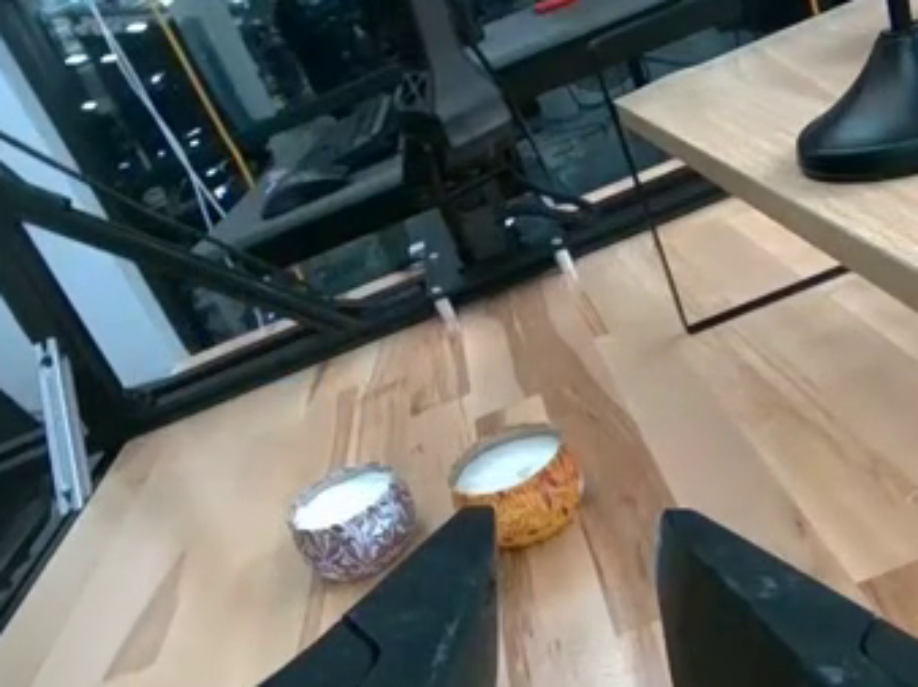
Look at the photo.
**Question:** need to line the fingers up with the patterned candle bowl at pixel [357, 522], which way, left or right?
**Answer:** Should be left.

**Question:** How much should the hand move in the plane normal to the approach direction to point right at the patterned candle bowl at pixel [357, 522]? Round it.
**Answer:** It's 0.09m left and 0.15m down in the gripper's frame.

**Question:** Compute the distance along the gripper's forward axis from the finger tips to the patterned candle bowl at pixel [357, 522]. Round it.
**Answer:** 0.28m more.

